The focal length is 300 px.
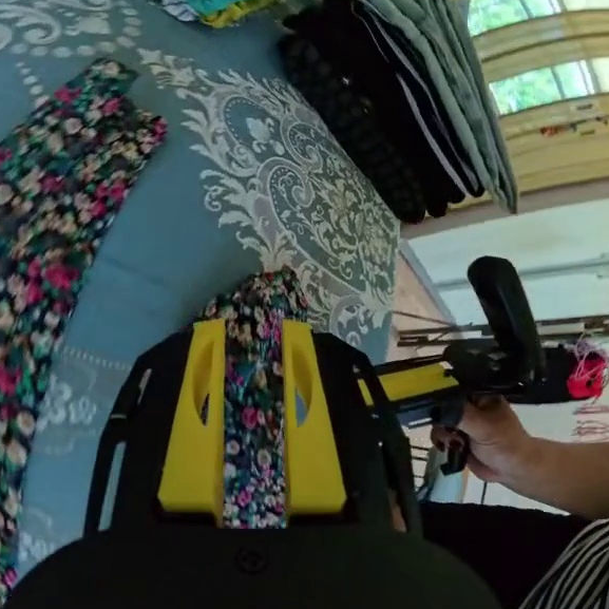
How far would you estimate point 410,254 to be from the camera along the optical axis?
2.484 metres

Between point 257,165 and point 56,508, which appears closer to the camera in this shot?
point 56,508

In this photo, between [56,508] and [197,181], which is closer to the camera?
[56,508]

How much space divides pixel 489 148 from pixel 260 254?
45.1cm

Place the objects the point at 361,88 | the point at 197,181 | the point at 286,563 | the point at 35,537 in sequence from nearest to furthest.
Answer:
1. the point at 286,563
2. the point at 35,537
3. the point at 197,181
4. the point at 361,88

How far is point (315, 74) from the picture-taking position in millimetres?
438

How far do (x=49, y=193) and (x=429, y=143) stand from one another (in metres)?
0.573

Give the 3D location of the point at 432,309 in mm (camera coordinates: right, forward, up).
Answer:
(1287, 2885, -31)

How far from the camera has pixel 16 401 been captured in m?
0.141

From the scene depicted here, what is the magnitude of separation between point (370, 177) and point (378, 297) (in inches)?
9.98

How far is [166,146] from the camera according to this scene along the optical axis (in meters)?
0.274

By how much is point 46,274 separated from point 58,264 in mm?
13

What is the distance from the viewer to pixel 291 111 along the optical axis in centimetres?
45.1

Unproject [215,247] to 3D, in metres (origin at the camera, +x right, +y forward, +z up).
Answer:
(-0.094, 0.310, 0.063)

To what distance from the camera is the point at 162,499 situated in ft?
0.176

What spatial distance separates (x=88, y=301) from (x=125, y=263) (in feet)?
0.160

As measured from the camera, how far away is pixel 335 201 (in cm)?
49.5

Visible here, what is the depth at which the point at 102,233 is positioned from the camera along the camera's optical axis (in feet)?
0.695

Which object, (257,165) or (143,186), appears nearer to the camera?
(143,186)

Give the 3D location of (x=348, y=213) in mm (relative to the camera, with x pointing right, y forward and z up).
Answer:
(81, 519, 160)

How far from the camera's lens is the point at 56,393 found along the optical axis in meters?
0.172

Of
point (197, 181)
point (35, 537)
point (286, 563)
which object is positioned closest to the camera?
point (286, 563)

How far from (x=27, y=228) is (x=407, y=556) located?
28.9 centimetres
